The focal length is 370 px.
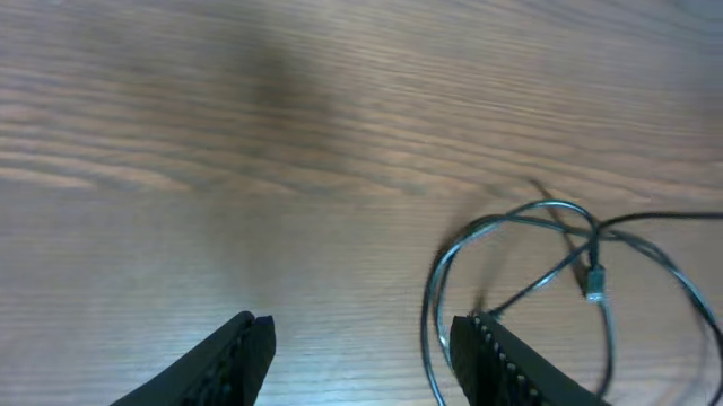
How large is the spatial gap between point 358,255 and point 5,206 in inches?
9.22

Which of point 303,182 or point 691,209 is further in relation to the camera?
point 691,209

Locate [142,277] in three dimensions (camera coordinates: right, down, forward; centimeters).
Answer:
(-14.9, 5.0, 24.5)

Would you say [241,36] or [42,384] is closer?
[42,384]

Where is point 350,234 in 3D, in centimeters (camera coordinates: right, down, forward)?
(-1.1, 2.4, 28.9)

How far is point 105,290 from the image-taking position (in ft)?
0.780

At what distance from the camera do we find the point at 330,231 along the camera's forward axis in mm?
285

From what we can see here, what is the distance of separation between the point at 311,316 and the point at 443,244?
123 mm

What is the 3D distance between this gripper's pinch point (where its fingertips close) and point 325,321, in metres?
0.188

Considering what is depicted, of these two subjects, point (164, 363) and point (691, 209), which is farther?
point (691, 209)

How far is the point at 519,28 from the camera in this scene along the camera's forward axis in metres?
0.376

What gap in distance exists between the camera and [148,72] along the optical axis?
269 millimetres

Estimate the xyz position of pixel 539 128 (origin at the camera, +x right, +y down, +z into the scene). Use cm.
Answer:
(17.2, -7.4, 36.0)

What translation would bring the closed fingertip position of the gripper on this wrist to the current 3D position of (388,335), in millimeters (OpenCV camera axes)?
(19, 69, 188)

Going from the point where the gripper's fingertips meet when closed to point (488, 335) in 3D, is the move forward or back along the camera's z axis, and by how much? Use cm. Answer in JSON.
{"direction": "back", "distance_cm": 1.9}

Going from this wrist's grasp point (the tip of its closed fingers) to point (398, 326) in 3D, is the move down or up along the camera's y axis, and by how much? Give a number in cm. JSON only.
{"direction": "down", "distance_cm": 6.3}

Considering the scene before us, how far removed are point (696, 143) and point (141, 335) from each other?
582mm

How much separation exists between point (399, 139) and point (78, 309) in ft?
0.851

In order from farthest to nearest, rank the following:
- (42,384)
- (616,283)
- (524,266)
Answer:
1. (616,283)
2. (524,266)
3. (42,384)

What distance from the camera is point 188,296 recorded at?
0.250 metres

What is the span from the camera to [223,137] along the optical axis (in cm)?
27.5

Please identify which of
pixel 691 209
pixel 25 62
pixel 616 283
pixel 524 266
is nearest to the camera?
pixel 25 62

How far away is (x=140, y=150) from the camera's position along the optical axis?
25.8 cm

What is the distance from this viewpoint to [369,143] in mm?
307

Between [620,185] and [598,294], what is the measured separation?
0.121 metres

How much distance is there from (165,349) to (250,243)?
0.088 m

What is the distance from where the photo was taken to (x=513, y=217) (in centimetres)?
33.2
